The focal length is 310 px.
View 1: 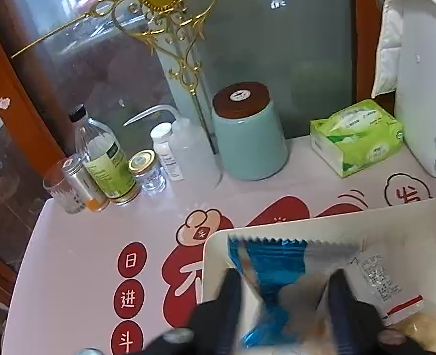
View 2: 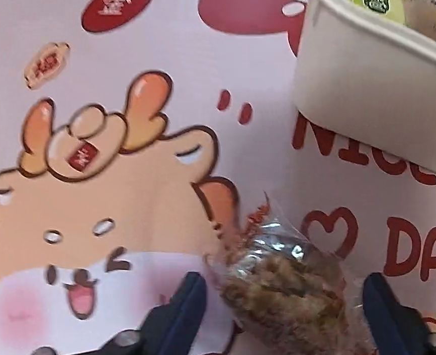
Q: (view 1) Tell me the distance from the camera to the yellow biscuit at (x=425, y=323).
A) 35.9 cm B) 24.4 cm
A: B
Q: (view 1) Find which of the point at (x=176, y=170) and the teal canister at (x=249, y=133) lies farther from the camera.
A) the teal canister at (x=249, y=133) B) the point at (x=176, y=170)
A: B
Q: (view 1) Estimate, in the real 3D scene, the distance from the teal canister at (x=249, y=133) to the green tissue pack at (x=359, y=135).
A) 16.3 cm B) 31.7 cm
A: A
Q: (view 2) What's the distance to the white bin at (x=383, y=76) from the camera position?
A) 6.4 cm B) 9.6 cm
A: B
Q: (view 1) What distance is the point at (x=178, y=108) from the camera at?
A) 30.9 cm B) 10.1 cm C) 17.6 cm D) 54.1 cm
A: D
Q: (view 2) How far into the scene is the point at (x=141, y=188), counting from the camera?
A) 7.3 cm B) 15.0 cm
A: B
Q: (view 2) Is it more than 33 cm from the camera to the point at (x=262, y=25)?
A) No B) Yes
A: A
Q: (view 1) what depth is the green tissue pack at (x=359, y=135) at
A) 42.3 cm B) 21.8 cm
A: A
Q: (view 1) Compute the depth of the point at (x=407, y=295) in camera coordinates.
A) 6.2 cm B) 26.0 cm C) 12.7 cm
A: B
